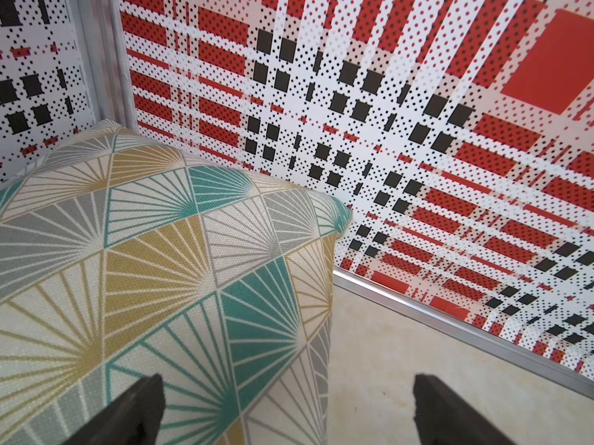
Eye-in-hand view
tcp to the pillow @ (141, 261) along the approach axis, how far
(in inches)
4.0 in
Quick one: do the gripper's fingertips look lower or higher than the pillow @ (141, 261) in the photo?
Lower
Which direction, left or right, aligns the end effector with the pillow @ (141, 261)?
Left
